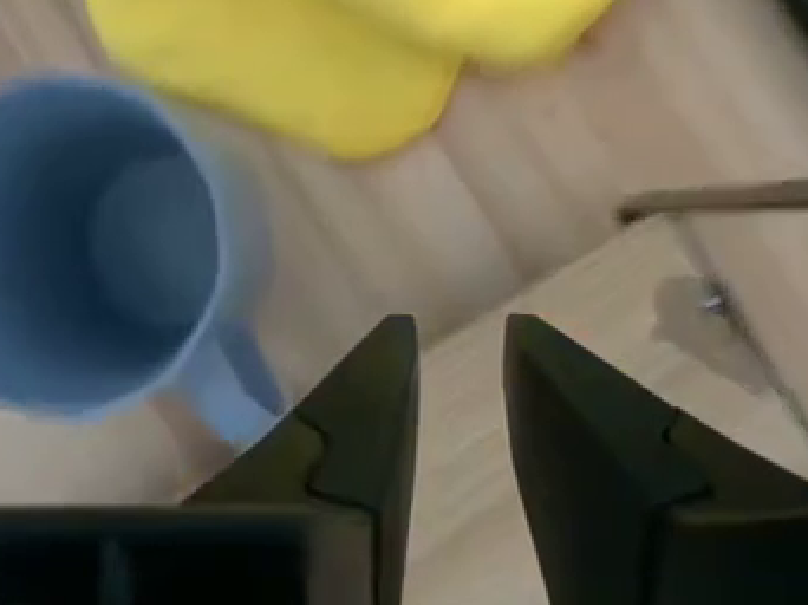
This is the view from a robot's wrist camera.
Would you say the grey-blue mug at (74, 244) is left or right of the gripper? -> Left
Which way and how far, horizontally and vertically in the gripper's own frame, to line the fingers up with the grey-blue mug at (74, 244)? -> Left: 136 millimeters, down: 59 millimeters
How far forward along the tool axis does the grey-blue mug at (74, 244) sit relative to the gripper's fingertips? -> 174 millimeters
